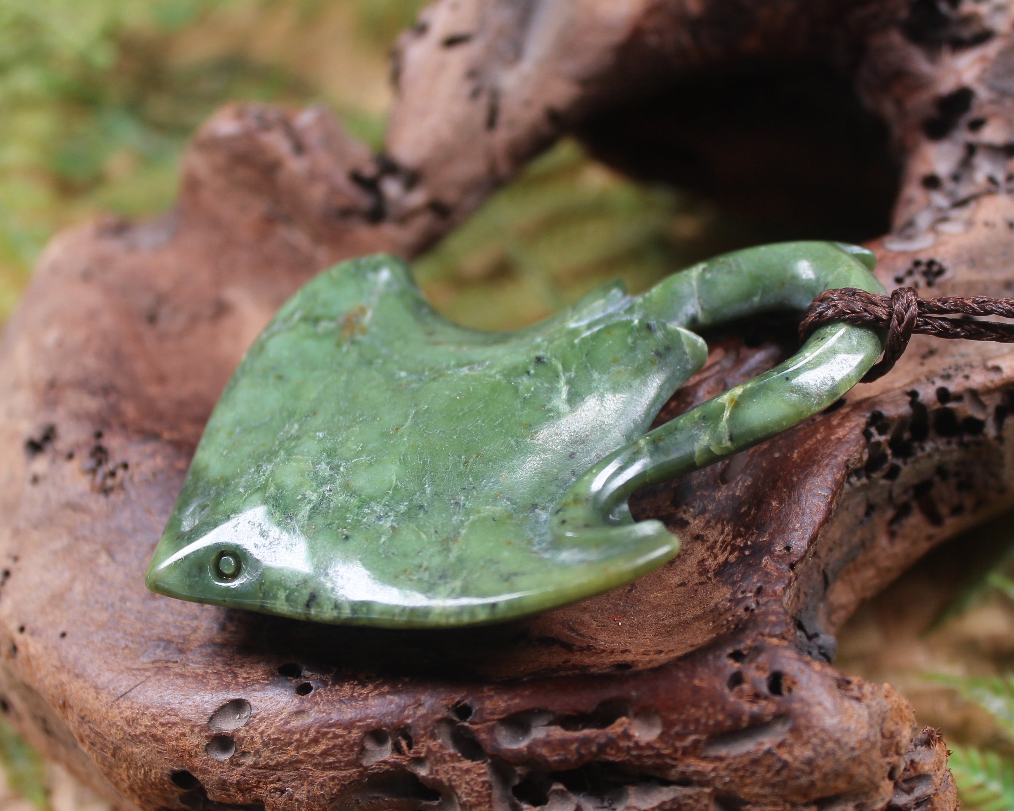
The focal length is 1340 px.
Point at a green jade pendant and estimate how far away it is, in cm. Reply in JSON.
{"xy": [482, 440], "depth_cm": 10.1}
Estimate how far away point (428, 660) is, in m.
0.101
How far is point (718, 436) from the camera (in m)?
0.096
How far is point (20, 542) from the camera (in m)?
0.118
